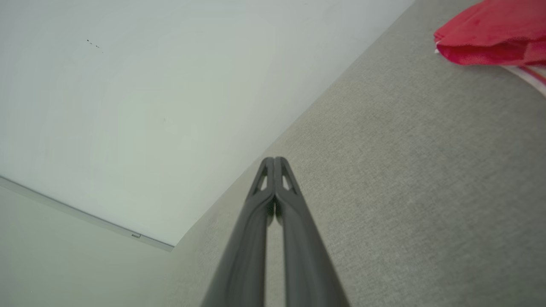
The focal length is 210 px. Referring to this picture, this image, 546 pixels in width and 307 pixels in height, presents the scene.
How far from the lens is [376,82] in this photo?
29.0cm

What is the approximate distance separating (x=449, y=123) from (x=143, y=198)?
3.354ft

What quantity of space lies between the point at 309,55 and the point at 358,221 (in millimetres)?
501

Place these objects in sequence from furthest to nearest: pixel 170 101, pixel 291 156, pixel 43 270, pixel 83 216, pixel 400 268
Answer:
pixel 83 216
pixel 43 270
pixel 170 101
pixel 291 156
pixel 400 268

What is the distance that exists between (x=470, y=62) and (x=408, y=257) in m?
0.173

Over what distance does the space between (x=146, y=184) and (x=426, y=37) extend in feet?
3.128

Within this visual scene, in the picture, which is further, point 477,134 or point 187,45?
point 187,45

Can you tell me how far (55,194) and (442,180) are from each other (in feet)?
4.292

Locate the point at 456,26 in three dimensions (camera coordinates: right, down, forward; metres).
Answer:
(0.188, -0.125, 0.202)

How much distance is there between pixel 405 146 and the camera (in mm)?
197

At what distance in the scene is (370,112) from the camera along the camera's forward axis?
0.261 m

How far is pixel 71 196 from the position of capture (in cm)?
88.0

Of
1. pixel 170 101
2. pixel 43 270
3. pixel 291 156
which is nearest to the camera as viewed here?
pixel 291 156

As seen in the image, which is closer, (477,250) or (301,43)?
(477,250)

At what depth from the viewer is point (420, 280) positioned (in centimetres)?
13.5

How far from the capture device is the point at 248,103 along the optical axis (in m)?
0.646

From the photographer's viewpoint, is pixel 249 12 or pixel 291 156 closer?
pixel 291 156

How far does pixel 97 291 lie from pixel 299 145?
1.091 meters

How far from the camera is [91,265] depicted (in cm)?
86.1

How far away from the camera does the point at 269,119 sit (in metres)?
0.674

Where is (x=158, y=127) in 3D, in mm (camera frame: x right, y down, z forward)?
(-378, -75, 694)

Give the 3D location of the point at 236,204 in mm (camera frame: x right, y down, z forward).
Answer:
(-72, 113, 436)

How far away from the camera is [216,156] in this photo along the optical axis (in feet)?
2.481
